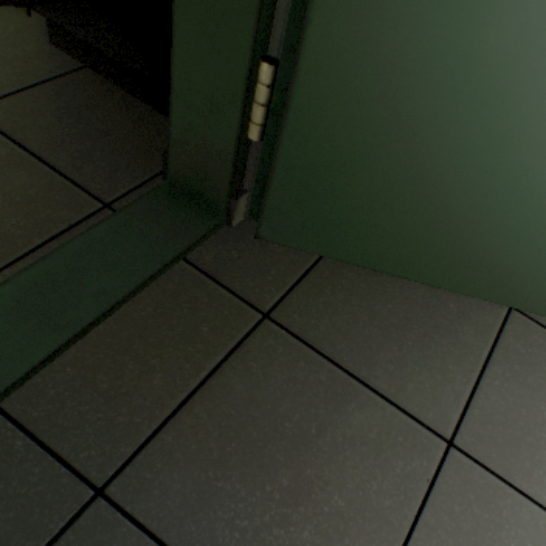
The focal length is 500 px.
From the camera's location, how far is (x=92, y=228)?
121 cm

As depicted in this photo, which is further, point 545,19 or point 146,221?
point 146,221

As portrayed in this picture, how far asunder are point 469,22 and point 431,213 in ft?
1.35

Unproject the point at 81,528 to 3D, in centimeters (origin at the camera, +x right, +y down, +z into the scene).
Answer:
(-31, 42, 83)

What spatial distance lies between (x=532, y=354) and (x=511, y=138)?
0.60m

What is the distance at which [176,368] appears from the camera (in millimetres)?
1043

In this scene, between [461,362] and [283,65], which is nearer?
[283,65]

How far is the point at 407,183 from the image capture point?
1.07m

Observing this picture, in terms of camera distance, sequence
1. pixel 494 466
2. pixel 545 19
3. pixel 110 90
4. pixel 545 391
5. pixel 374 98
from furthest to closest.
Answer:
pixel 110 90 > pixel 545 391 > pixel 494 466 > pixel 374 98 > pixel 545 19

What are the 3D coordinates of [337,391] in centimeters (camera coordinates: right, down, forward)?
(14, 26, 108)

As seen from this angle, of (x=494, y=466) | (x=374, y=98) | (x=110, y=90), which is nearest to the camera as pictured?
(x=374, y=98)

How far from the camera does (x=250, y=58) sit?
0.99 metres

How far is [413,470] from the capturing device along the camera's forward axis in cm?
99

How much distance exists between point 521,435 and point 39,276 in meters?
1.13

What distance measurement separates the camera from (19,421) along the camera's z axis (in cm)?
92

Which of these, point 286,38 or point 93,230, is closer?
point 286,38

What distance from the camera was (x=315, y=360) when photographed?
112 centimetres

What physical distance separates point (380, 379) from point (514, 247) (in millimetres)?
448

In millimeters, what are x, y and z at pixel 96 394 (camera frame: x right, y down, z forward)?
(-337, 238, 979)

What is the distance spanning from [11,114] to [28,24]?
0.50 metres

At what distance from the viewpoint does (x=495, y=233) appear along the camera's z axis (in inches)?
44.4

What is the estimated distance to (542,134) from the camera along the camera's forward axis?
0.93 m

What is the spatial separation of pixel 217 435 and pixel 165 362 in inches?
7.6
